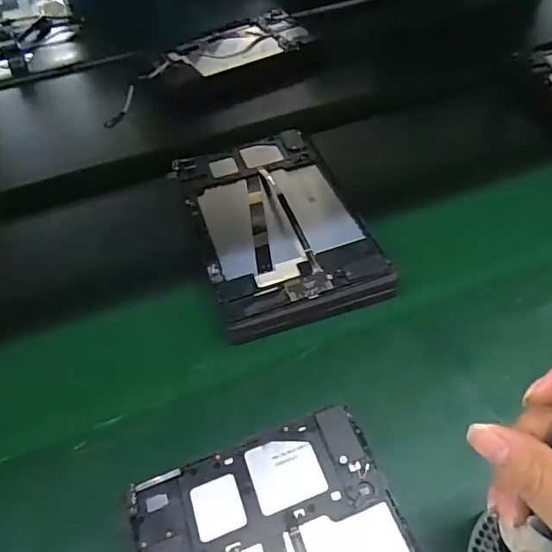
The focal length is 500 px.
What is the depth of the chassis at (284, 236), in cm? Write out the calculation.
Endpoints: (256, 141), (317, 321)
True span ≈ 18.8 cm
Span in pixels = √((317 − 256)² + (321 − 141)²) = 190 px
Distance from the camera = focal length × true span ÷ span in pixels = 500 × 18.8 ÷ 190 = 49.5 cm
